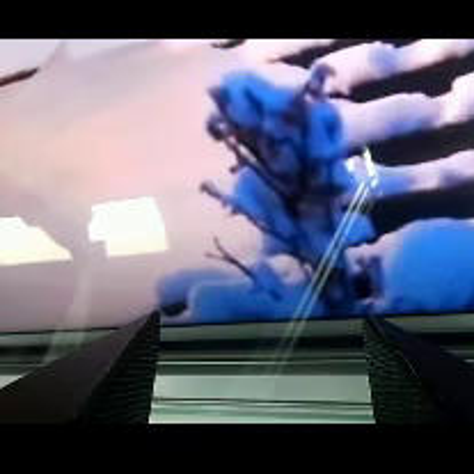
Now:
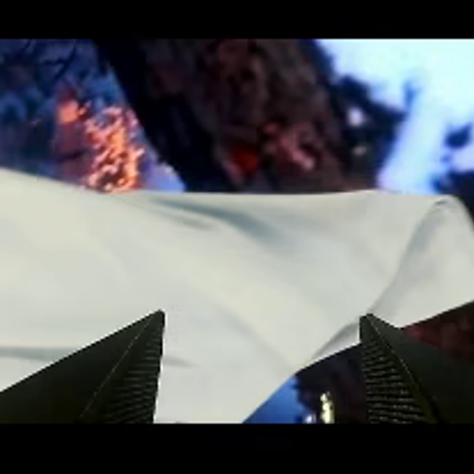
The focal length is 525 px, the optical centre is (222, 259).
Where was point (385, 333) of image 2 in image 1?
on the gripper
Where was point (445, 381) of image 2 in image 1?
on the gripper
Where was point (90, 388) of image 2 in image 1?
on the gripper
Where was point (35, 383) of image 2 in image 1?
on the gripper
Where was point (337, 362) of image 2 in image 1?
out of view
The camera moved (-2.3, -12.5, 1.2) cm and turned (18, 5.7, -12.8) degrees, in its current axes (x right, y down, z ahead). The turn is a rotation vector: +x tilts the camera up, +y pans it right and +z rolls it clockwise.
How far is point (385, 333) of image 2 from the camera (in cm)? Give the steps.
Match in image 1: it moves with the camera, so can't triangulate
Depth by eye ≈ 14.0 cm
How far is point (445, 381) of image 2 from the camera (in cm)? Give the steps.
Match in image 1: it moves with the camera, so can't triangulate
Depth by eye ≈ 12.6 cm
